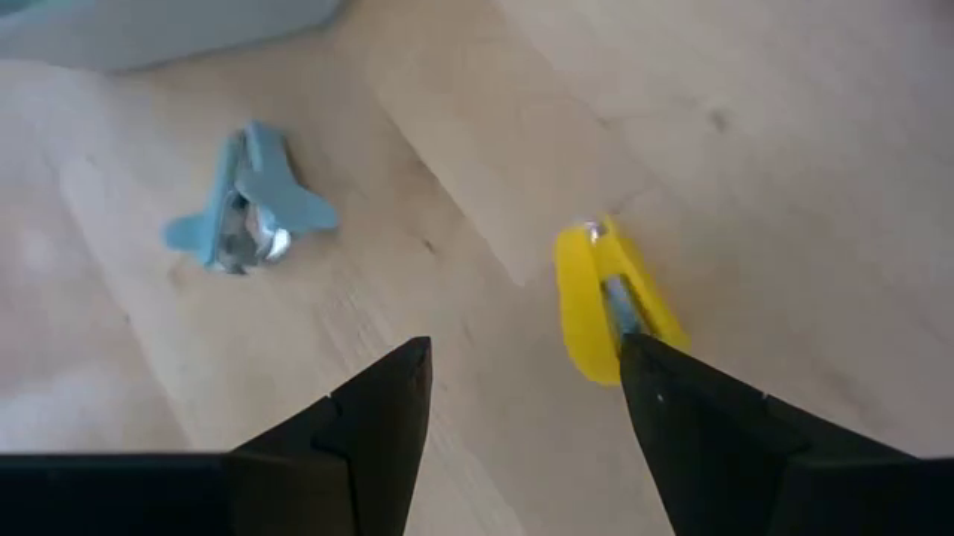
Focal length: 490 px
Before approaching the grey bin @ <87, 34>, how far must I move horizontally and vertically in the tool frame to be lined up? left: 147 millimetres and up: 74 millimetres
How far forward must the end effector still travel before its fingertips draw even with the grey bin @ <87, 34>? 89 millimetres
